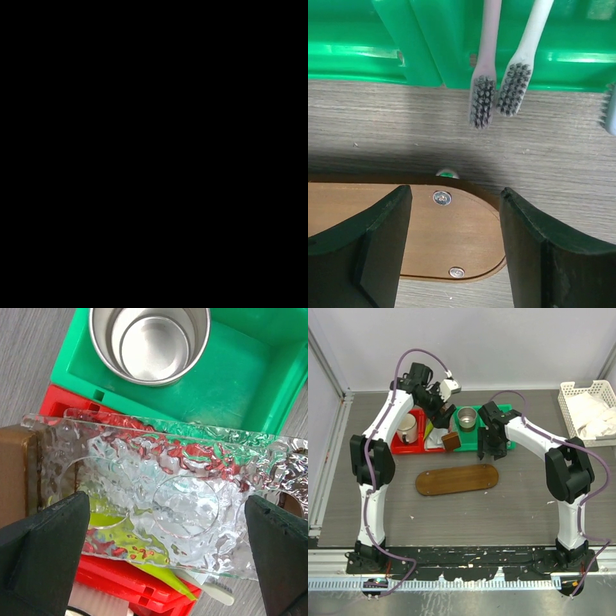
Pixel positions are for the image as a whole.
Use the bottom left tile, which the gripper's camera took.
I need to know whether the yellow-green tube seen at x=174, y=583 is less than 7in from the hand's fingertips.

Yep.

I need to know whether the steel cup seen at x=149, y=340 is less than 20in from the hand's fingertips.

Yep.

